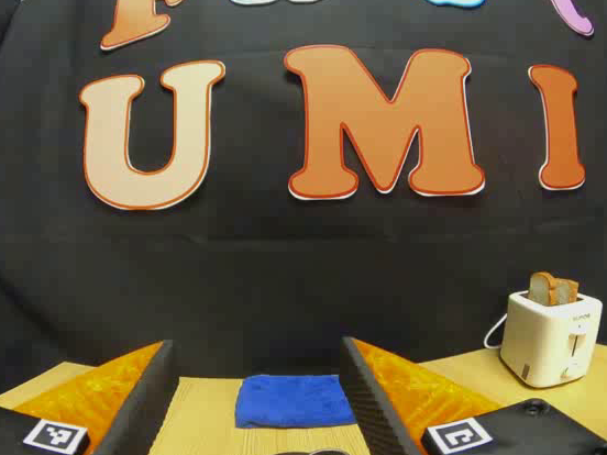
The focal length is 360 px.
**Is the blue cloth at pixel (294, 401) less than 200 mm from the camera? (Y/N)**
N

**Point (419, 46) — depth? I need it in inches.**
approx. 22.4 in

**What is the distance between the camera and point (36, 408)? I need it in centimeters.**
approx. 7.2 cm

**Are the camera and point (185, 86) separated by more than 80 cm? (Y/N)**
N

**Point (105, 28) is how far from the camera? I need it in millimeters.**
approx. 571 mm

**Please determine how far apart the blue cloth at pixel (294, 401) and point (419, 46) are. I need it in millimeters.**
approx. 720 mm

